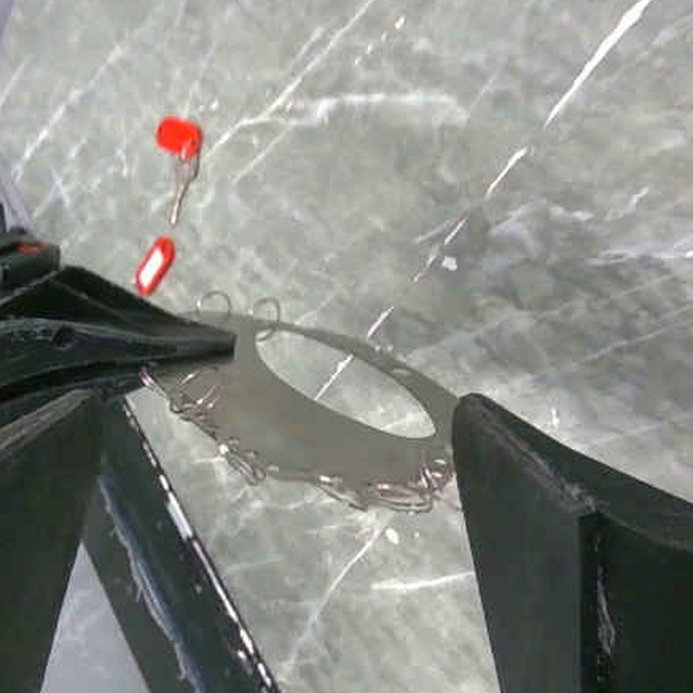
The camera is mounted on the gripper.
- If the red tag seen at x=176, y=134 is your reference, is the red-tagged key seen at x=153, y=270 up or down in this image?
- down
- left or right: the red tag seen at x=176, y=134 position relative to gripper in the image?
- left
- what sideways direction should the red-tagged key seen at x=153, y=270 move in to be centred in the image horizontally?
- right
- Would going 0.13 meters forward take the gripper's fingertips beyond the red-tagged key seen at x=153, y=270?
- no
